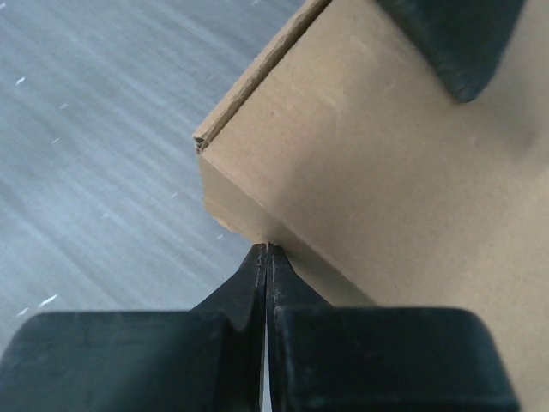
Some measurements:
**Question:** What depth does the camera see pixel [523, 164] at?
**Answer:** 11.2 cm.

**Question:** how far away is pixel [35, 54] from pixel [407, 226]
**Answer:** 24.0 cm.

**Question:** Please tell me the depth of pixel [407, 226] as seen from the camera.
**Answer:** 11.3 cm.

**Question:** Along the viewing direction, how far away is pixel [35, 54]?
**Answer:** 21.0 cm.

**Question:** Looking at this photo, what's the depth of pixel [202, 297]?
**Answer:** 17.9 cm.

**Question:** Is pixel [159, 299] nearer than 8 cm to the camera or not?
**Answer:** No.

